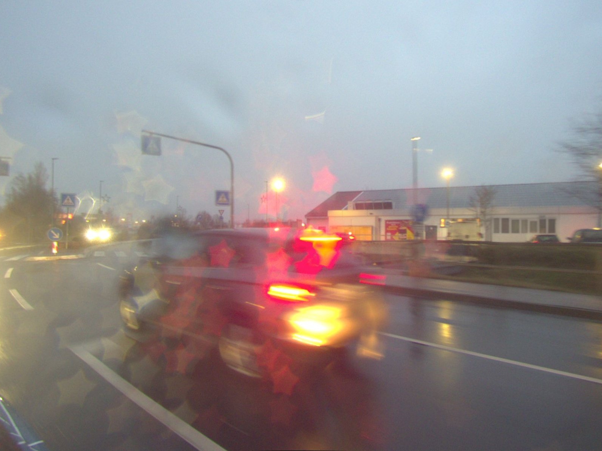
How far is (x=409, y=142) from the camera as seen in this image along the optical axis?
1185 cm

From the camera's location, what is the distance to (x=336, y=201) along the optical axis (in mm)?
63338

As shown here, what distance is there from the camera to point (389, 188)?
12.2 metres

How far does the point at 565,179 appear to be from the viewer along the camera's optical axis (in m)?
15.2

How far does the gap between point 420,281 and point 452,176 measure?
329cm

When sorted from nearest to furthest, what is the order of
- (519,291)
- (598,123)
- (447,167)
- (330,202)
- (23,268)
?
(519,291) < (447,167) < (598,123) < (23,268) < (330,202)

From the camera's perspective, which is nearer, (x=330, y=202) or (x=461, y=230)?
(x=461, y=230)

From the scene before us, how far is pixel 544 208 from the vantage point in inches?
1482

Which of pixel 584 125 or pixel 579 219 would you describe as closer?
pixel 584 125

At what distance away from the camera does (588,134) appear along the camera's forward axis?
13.1 metres

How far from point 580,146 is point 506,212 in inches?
1121

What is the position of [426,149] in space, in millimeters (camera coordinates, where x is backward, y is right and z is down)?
(-11631, 3903, -2315)

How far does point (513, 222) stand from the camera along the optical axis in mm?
39030

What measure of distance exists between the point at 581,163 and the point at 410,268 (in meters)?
6.62

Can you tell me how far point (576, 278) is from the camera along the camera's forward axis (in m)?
13.5

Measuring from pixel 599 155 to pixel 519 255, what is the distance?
450 centimetres

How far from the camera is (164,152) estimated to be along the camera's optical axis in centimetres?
1808

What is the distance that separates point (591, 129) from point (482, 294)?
775 cm

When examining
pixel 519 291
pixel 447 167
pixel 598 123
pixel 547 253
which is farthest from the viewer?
pixel 547 253

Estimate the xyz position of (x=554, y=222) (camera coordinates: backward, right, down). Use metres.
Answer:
(-37.36, 25.33, -0.32)

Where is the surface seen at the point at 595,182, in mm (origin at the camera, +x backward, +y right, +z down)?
(-13984, 11037, -1563)

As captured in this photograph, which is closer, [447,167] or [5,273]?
[447,167]

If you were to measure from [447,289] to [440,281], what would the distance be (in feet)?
1.25
